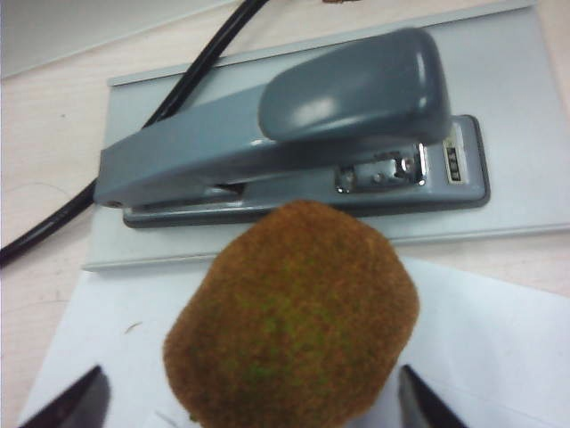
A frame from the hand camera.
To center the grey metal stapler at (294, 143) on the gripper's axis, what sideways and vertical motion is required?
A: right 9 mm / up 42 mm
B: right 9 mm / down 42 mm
A: right 9 mm / up 42 mm
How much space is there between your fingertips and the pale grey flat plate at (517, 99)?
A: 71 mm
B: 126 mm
B: 126 mm
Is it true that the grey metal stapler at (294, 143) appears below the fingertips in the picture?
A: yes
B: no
B: no
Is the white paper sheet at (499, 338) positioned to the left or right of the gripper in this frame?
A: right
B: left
A: right
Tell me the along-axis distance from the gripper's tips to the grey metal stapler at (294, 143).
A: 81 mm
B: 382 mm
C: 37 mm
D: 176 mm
C: 37 mm
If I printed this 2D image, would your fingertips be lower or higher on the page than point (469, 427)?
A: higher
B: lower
A: higher
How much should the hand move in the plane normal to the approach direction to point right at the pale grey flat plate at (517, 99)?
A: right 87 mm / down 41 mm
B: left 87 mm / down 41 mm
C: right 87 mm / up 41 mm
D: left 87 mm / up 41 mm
C: right 87 mm / up 41 mm
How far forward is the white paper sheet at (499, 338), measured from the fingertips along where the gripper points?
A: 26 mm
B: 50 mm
A: 26 mm
